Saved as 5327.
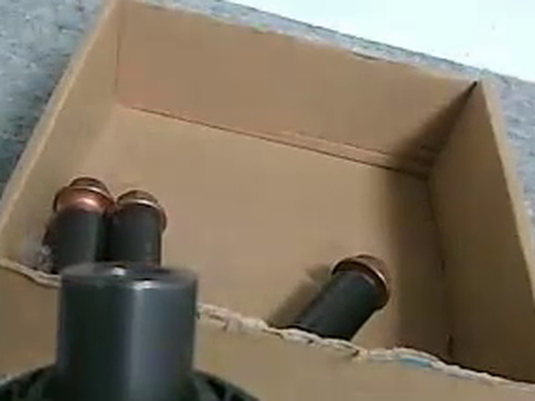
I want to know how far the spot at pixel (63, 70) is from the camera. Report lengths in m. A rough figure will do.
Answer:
about 0.38 m
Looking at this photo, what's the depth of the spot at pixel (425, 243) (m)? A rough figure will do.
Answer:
about 0.34 m
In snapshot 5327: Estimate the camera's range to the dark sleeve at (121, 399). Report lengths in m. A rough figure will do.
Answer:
about 0.11 m
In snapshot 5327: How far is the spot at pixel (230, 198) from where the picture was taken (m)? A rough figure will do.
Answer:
about 0.33 m
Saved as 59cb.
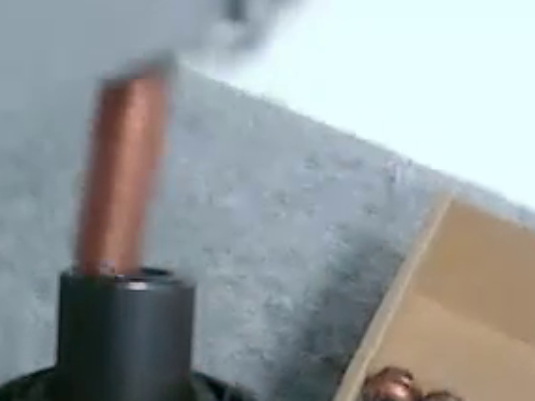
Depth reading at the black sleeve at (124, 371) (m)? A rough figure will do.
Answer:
about 0.11 m
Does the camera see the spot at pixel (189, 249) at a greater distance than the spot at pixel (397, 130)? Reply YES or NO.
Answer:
NO
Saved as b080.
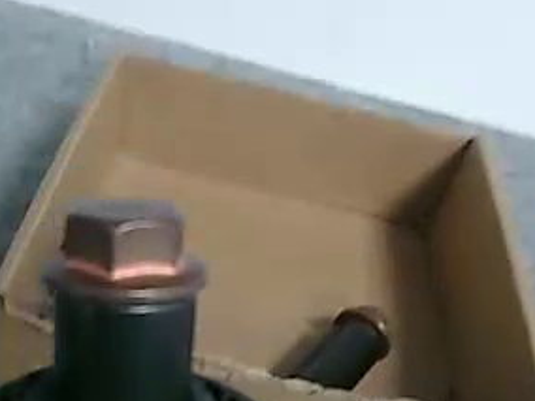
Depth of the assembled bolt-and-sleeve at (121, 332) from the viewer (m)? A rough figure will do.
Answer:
about 0.11 m
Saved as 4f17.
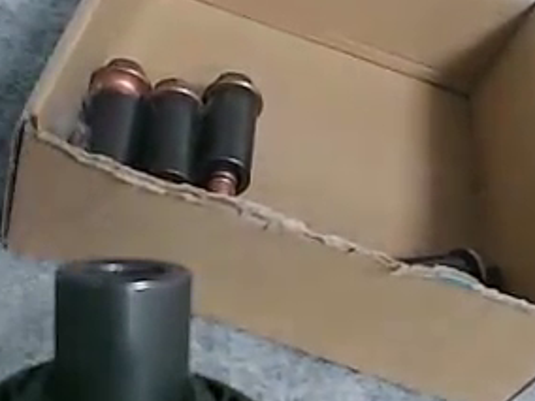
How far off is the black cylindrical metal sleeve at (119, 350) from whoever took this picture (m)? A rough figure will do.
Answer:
about 0.11 m
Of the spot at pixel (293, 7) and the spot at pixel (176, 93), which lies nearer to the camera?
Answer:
the spot at pixel (176, 93)
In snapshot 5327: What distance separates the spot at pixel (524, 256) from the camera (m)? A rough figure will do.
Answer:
about 0.26 m
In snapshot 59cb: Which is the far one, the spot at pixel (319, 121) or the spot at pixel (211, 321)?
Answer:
the spot at pixel (319, 121)
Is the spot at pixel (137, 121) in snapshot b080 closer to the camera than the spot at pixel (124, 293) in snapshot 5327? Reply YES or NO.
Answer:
NO
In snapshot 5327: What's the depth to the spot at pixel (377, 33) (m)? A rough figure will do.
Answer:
about 0.47 m
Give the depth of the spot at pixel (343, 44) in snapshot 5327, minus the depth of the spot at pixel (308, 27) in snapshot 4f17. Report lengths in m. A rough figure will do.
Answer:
0.11 m
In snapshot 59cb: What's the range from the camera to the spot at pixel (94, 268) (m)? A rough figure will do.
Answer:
about 0.11 m
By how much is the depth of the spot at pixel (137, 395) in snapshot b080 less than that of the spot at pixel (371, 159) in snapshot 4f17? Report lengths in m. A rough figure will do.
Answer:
0.21 m
